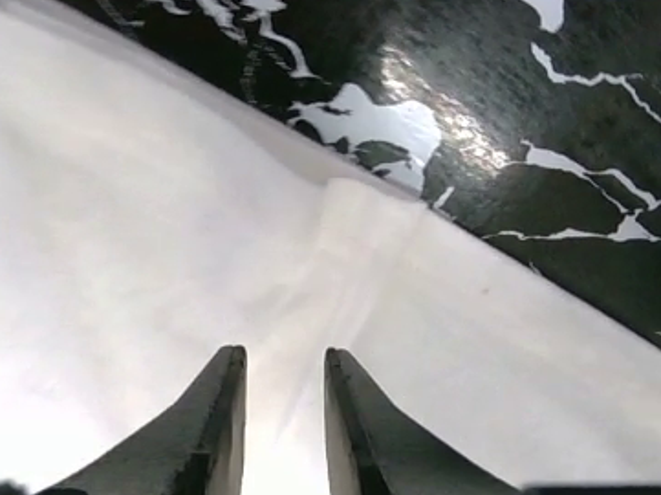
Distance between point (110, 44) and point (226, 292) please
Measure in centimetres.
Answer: ~7.4 cm.
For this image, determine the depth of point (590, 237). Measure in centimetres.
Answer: ~20.5 cm.
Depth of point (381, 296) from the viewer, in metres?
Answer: ~0.210 m.
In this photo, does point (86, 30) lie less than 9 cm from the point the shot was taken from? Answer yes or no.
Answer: No.
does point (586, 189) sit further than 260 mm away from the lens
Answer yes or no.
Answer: No.
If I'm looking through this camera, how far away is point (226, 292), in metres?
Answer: ~0.208 m.
